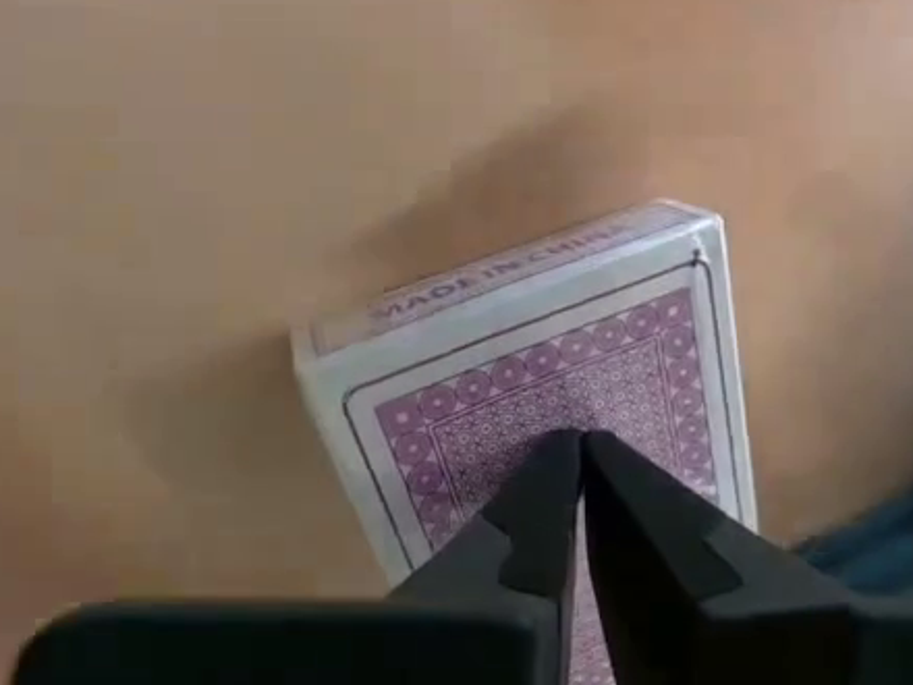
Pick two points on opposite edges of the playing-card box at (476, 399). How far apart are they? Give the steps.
Real size ≈ 6.3 cm
Opposite edges: (318, 424), (738, 359)
Size in pixels = √((738 − 318)² + (424 − 359)²) = 425 px
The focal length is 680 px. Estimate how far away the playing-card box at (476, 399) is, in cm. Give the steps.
Depth = focal length × real size ÷ size in pixels = 680 × 6.3 ÷ 425 = 10.1 cm
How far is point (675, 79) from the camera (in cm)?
9.9
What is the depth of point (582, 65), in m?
0.094
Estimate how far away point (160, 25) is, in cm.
7.8
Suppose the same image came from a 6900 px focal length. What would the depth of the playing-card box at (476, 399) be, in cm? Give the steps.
Depth = focal length × real size ÷ size in pixels = 6900 × 6.3 ÷ 425 = 102.3 cm
